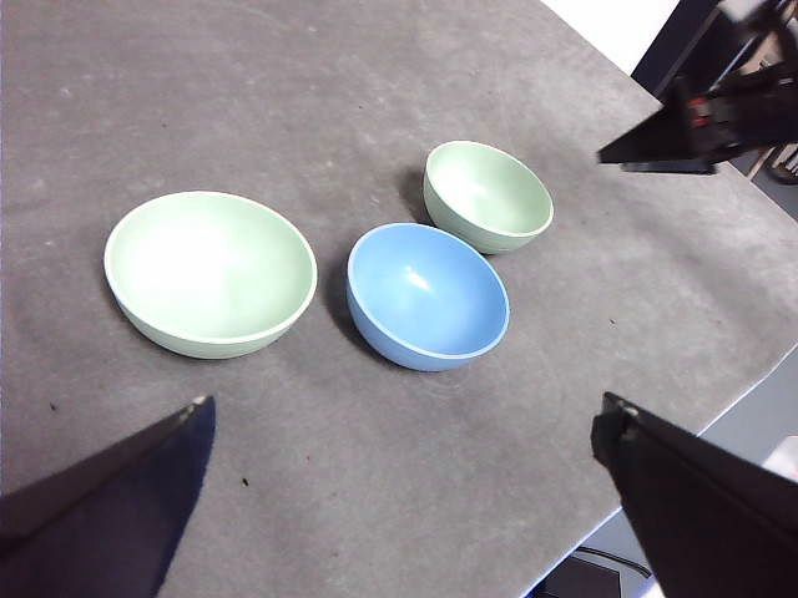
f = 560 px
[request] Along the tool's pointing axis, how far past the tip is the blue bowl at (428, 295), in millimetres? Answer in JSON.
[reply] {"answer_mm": 362}
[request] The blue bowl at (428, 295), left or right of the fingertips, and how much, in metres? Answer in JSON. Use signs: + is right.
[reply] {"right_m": 0.018}
